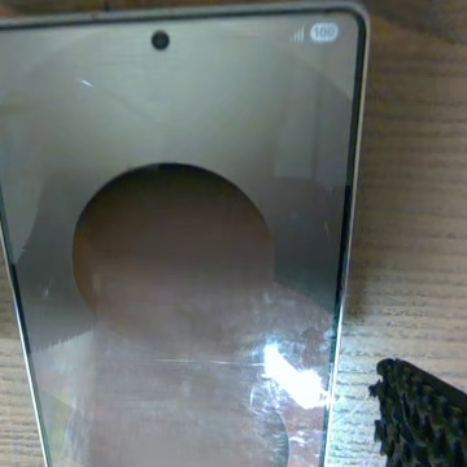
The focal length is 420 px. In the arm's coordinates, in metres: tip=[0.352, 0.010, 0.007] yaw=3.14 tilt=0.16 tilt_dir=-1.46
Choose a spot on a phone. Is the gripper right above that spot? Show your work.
Phone: pixel (170, 116)
Going straight down, the gripper lands at: (178, 346)
Error right in the picture: about -0.001 m
Error up in the picture: about 0.058 m
Picture right, in the arm's axes = (cos(yaw), sin(yaw)) = (cos(3.14), sin(3.14)) = (-1.000, 0.002)
Picture up, in the arm's axes = (-sin(yaw), cos(yaw)) = (-0.002, -1.000)
Move = error right * picture right + error up * picture up = -0.001 * (-1.000, 0.002) + 0.058 * (-0.002, -1.000) = (0.001, -0.058) m
Goal = tip + move = (0.352, 0.010) + (0.001, -0.058) = (0.353, -0.048) m
Length of the move = sqrt(0.001^2 + (-0.058)^2) = 0.058 m
Lined up (within 0.02 m)? 0.058 >= 0.02, so no
